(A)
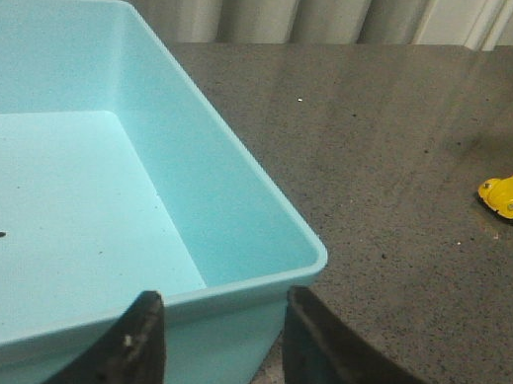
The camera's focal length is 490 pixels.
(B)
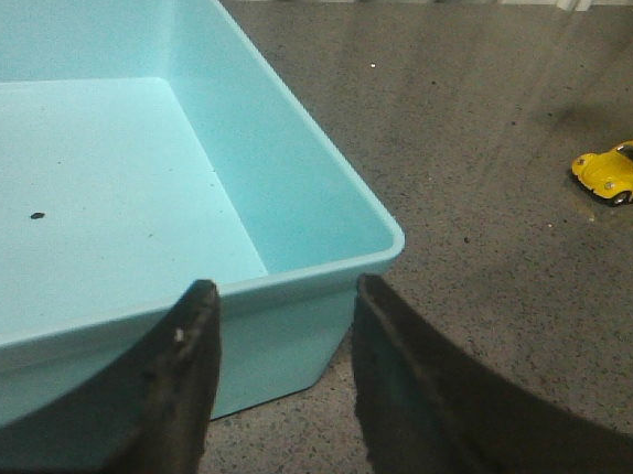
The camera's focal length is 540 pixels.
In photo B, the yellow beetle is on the right.
